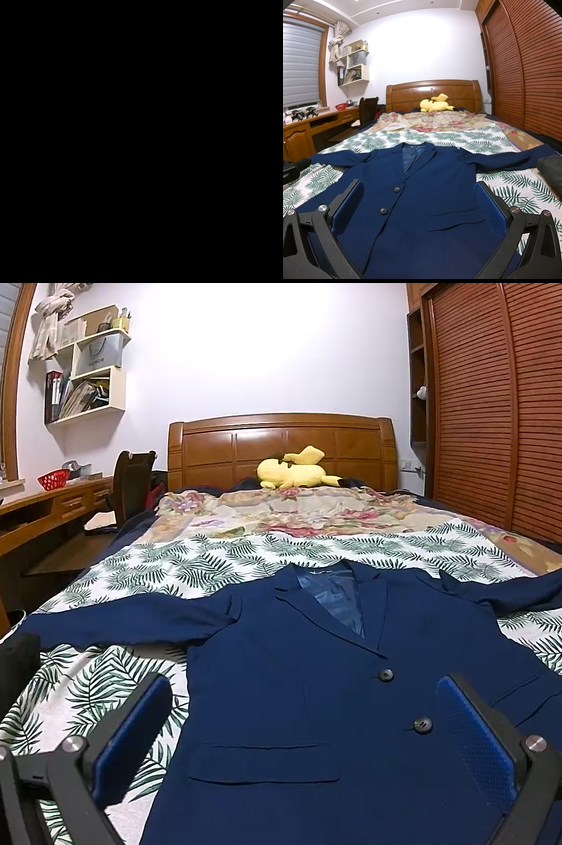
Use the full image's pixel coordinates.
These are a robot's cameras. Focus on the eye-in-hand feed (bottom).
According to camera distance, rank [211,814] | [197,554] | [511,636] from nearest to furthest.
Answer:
1. [211,814]
2. [511,636]
3. [197,554]

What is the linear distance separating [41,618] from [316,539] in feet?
2.55

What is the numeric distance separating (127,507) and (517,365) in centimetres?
173.3

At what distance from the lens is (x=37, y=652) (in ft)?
1.18

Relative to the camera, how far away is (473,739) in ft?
0.24

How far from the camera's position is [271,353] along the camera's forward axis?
1.75 meters

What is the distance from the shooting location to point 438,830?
143 millimetres

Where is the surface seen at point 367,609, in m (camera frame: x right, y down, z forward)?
(0.147, 0.077, 0.520)

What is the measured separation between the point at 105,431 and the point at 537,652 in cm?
241.7

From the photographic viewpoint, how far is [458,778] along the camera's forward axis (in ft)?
0.61

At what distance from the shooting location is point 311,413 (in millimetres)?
1898

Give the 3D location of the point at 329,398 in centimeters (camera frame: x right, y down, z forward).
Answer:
(29.7, -110.7, 187.1)

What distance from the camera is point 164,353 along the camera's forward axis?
1.68 m

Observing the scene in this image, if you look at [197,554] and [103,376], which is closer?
[197,554]

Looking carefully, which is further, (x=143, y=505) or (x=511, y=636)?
(x=143, y=505)

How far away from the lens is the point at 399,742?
9.50 inches

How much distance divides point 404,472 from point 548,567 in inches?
63.81

